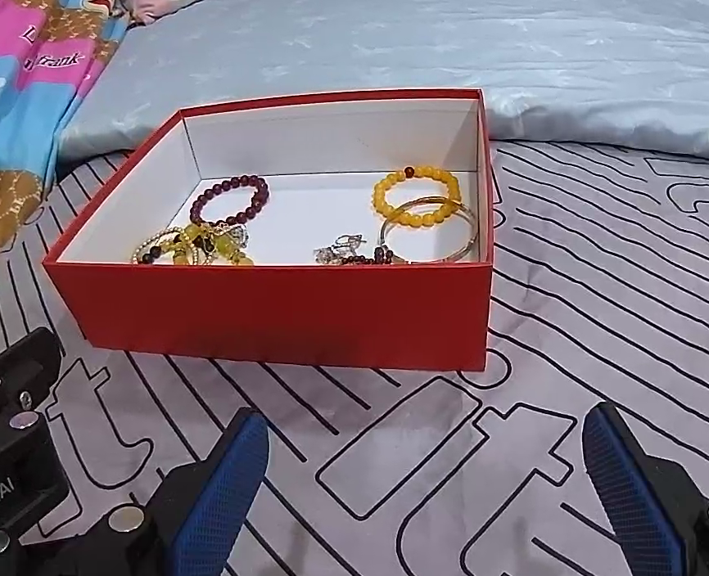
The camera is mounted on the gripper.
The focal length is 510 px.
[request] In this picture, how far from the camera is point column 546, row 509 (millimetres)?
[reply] 178
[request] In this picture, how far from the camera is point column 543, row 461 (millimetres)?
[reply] 193
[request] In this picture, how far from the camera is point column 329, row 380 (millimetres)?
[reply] 241
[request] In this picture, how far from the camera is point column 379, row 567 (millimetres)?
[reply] 174
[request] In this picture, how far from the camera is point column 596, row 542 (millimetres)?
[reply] 163
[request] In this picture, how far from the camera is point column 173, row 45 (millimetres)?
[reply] 628
